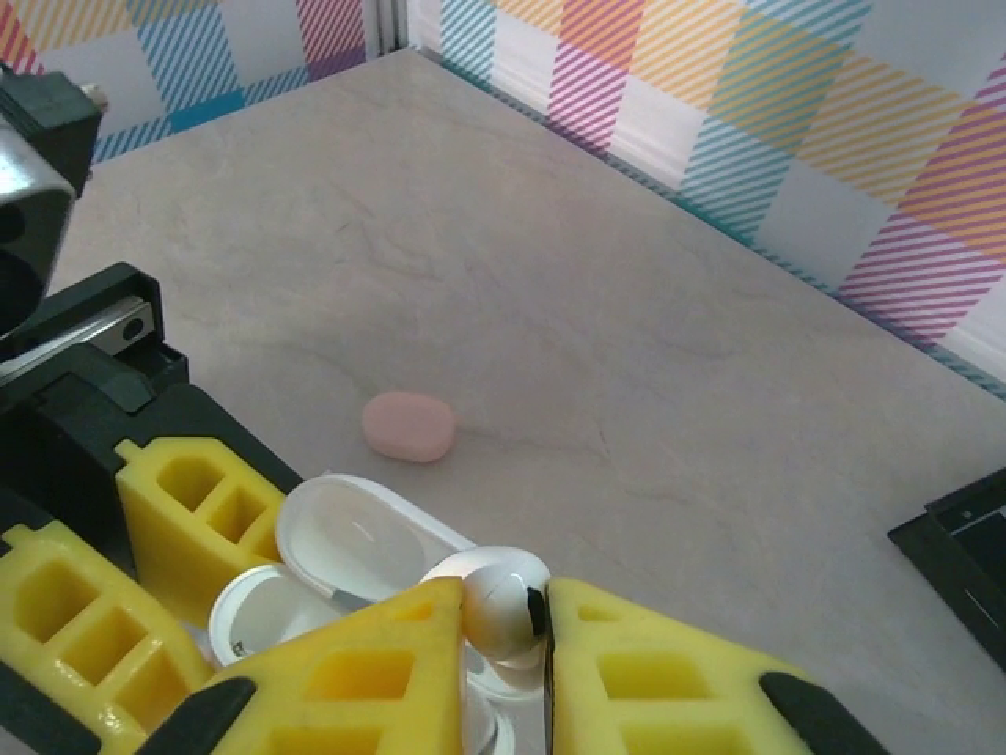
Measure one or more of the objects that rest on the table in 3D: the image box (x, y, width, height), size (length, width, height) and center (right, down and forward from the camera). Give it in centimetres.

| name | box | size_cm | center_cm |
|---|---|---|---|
| pink soap bar | [362, 392, 94, 70] | [5.8, 3.9, 2.5] | [-6.1, 3.7, 40.3] |

